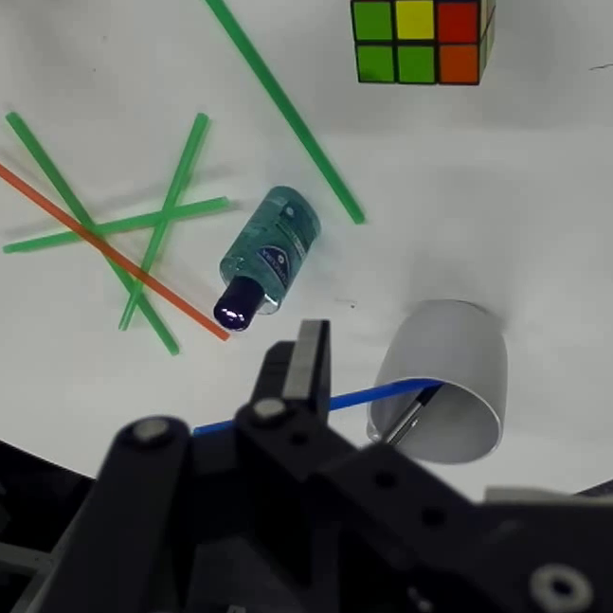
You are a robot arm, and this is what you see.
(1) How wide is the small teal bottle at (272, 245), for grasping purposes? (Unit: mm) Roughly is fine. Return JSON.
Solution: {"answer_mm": 48}
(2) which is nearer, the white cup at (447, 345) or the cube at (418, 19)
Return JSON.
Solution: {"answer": "cube"}
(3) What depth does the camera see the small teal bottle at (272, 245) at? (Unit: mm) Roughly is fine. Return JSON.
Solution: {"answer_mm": 429}
